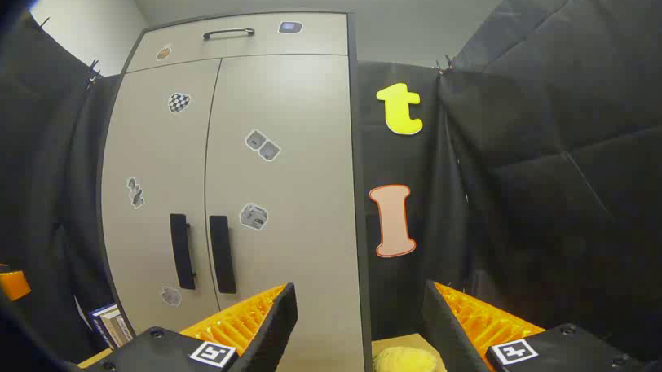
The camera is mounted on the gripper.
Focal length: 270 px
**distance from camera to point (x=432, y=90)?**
951 mm

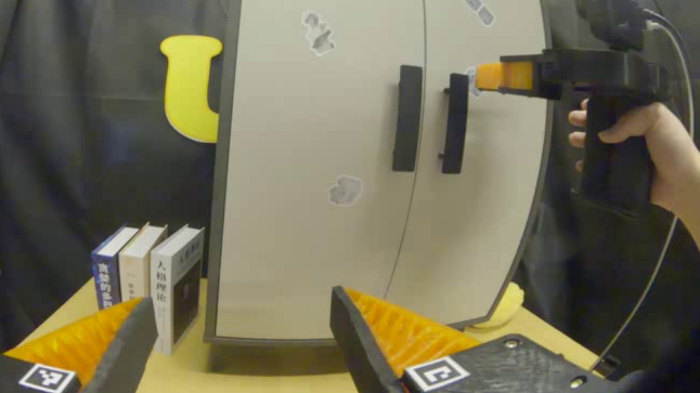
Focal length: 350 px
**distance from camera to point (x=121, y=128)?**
774 mm

